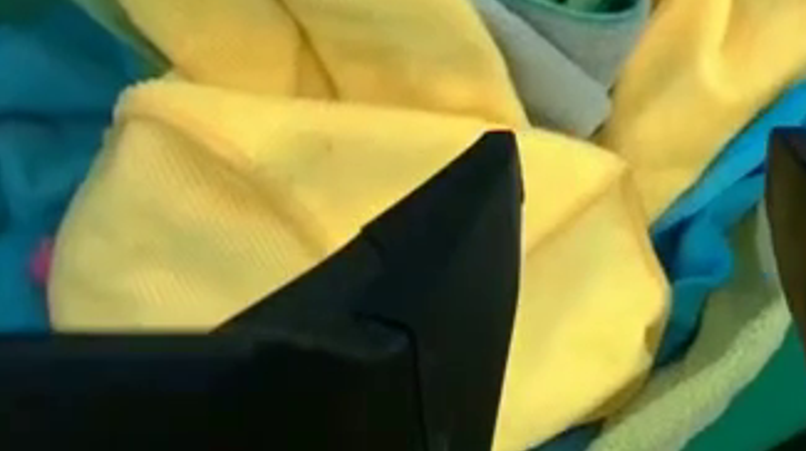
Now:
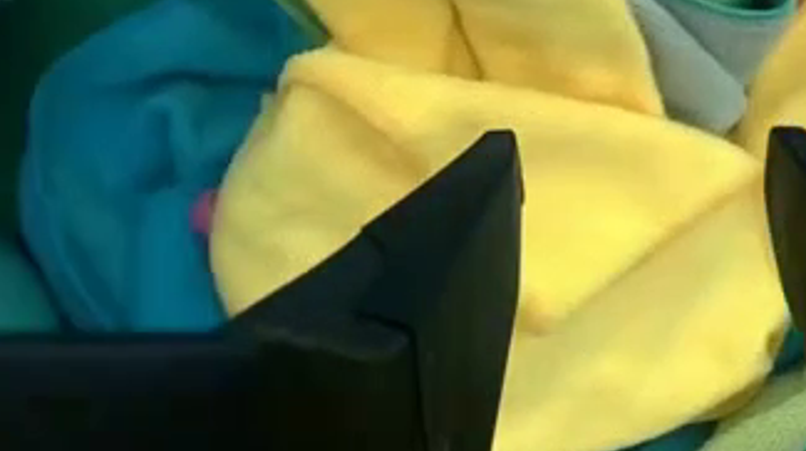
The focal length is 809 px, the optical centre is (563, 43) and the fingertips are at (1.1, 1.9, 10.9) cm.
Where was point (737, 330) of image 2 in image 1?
[617, 328]
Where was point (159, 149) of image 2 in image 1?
out of view
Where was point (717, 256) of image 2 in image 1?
[591, 256]
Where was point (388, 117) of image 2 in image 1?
[234, 145]
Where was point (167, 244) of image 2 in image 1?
[1, 296]
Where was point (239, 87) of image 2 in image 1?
[76, 124]
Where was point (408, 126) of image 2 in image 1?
[256, 153]
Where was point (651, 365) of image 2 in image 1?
[532, 368]
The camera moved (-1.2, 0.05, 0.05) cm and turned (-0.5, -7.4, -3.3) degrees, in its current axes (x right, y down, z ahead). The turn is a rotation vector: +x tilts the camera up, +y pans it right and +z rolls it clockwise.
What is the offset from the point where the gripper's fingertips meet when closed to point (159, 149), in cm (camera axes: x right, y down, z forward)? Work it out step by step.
Same point in image 1: out of view, so can't triangulate
Depth by eye ~ 27.7 cm
Right of the camera = (x - centre x) * depth / focal length = (159 - 563) * 27.7 / 809 = -13.8 cm
Down from the camera = (y - centre y) * depth / focal length = (149 - 43) * 27.7 / 809 = 3.6 cm
From the fingertips = (right, down, depth) - fingertips = (-13.8, 3.6, 27.7) - (1.1, 1.9, 10.9) = (-14.9, 1.7, 16.8) cm
Would closing now pinch that exact spot? no
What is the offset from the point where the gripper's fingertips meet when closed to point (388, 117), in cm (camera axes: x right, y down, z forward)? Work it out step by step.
Same point in image 1: (234, 145)
Lens distortion: small
Corrected for the turn = (234, 145) rotated by (0.5, 7.4, 3.3) degrees = (346, 118)
Parallax in x = 346 - 388 = -42 px
Pixels from centre = 346 - 563 = -217 px
Depth = (focal length * move right - pixels from centre * move ahead) / parallax = (809 * (-1.2) - (-217) * 0.05) / (-42) = (-970.8 - (-10.85)) / (-42) = -959.95 / (-42) = 22.9 cm
Right of the camera = (x - centre x) * depth / focal length = (388 - 563) * 22.9 / 809 = -5.0 cm
Down from the camera = (y - centre y) * depth / focal length = (117 - 43) * 22.9 / 809 = 2.1 cm
From the fingertips = (right, down, depth) - fingertips = (-5.0, 2.1, 22.9) - (1.1, 1.9, 10.9) = (-6.1, 0.2, 12.0) cm
Would closing now pinch that exact spot? no
